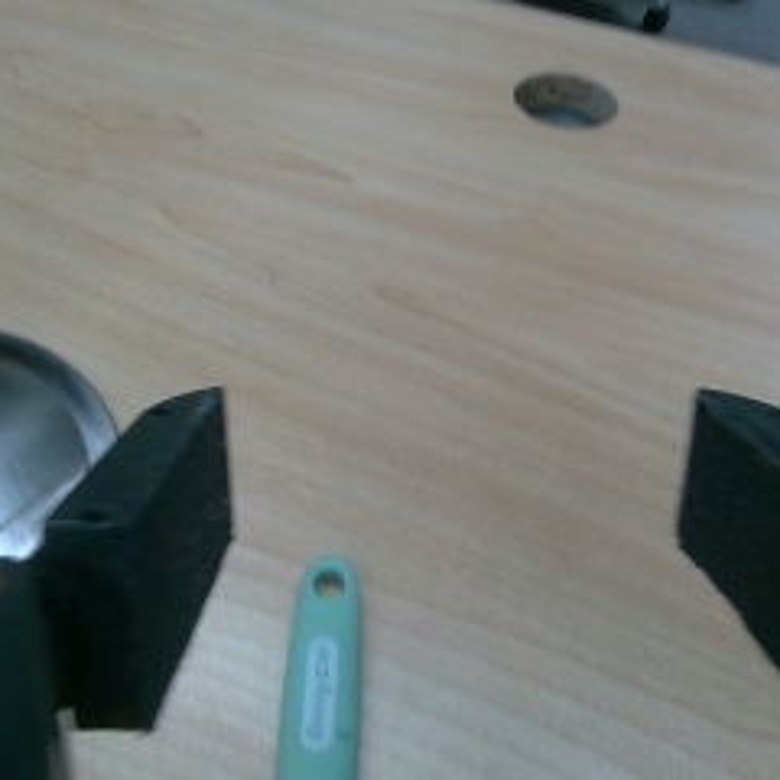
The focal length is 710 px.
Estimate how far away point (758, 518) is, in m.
0.084
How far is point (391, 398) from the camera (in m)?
0.220
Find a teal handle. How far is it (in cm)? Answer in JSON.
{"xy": [316, 739], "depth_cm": 15.1}
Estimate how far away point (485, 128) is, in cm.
31.5
